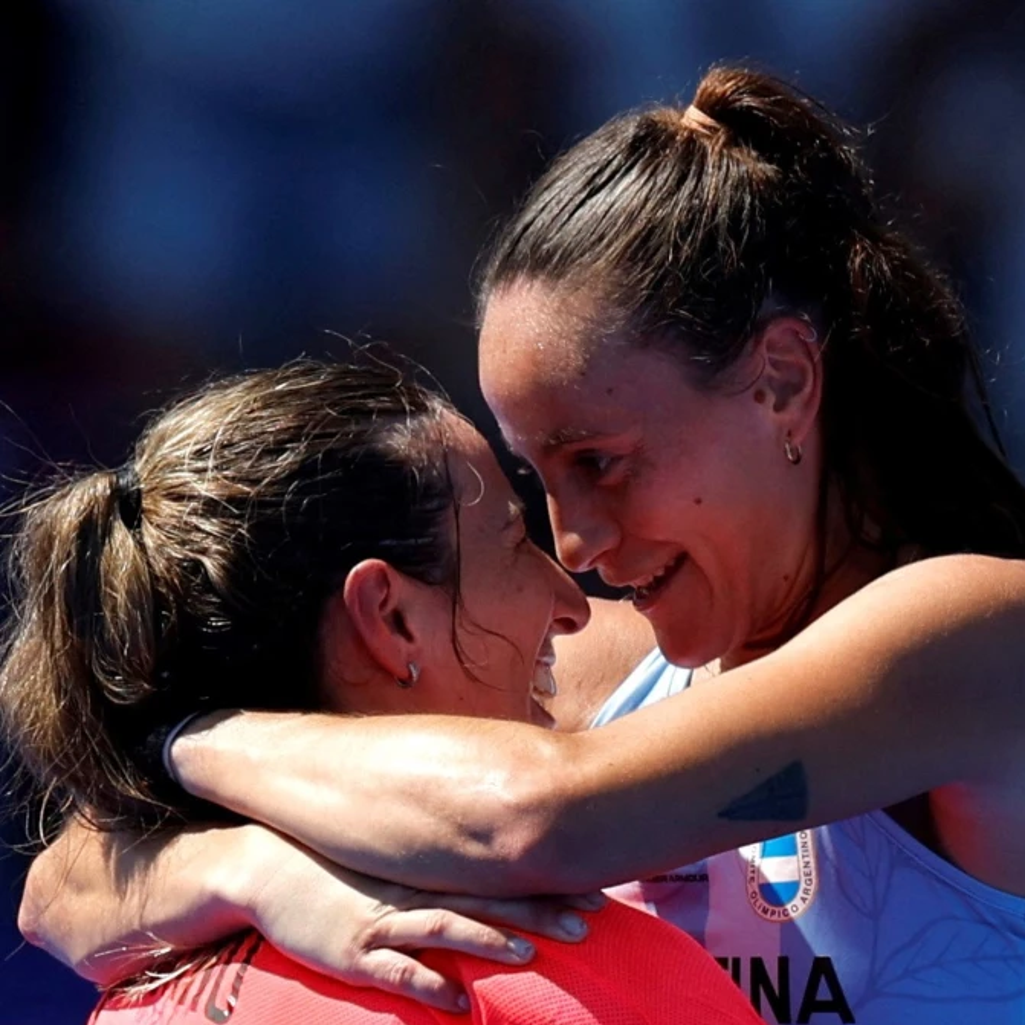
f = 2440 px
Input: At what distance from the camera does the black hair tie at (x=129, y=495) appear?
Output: 104.5 centimeters.
